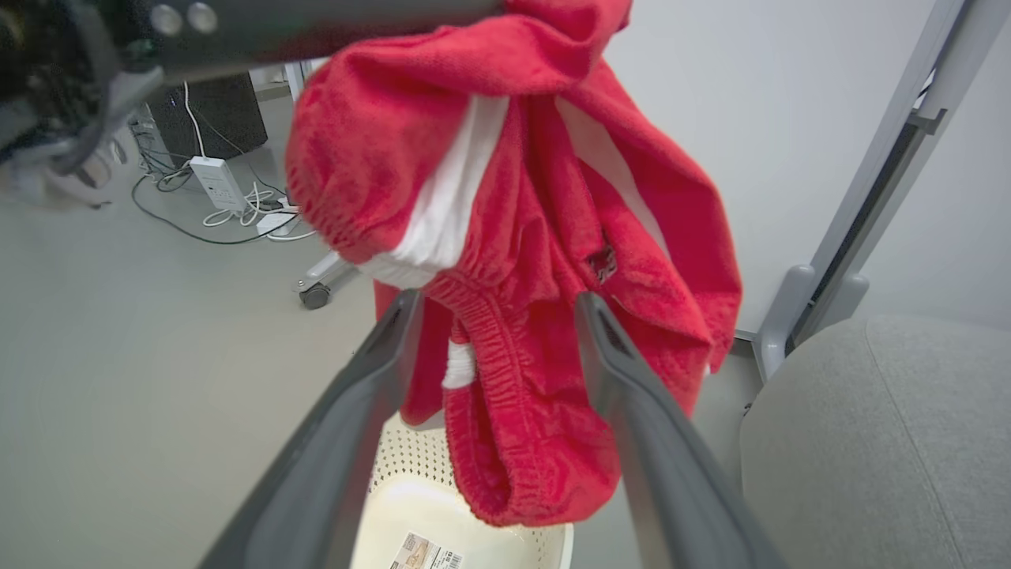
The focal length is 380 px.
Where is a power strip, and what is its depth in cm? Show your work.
Location: (212, 171)
Edges: (203, 156), (238, 212)
Apparent size = sqrt((238 - 203)^2 + (212 - 156)^2) = 66 px
Physical size ≈ 19.5 cm
Distance from the camera = focal length * physical size / apparent size = 380 * 19.5 / 66 = 112.3 cm
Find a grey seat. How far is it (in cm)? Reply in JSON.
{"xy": [875, 427], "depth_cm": 28.6}
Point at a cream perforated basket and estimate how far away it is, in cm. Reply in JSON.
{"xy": [415, 504], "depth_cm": 52.7}
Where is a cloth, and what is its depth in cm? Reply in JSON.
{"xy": [490, 180], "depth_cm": 10.1}
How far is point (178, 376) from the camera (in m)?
0.724
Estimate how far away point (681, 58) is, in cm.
53.5
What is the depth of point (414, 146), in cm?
8.2
